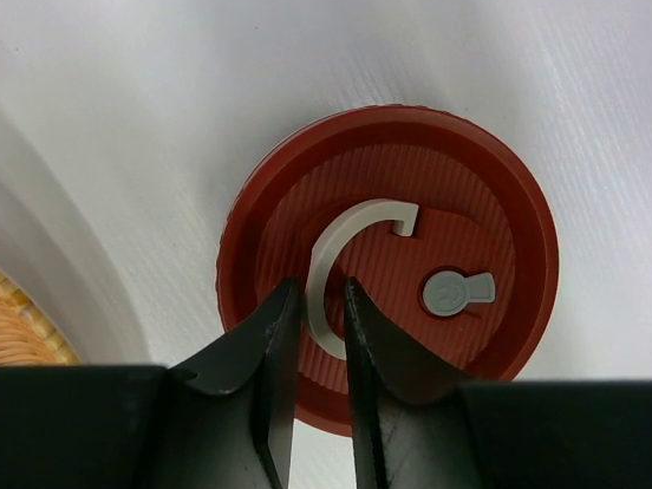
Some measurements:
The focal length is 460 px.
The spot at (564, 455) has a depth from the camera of 31 millimetres.
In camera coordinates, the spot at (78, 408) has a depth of 33 millimetres.
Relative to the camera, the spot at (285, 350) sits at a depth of 89 millimetres.
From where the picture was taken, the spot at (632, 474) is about 30 millimetres away.
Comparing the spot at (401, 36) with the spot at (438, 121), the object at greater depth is the spot at (401, 36).
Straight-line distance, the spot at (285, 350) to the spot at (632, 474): 66 millimetres.
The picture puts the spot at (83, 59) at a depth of 182 millimetres.
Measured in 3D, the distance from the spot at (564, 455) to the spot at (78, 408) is 33 millimetres.
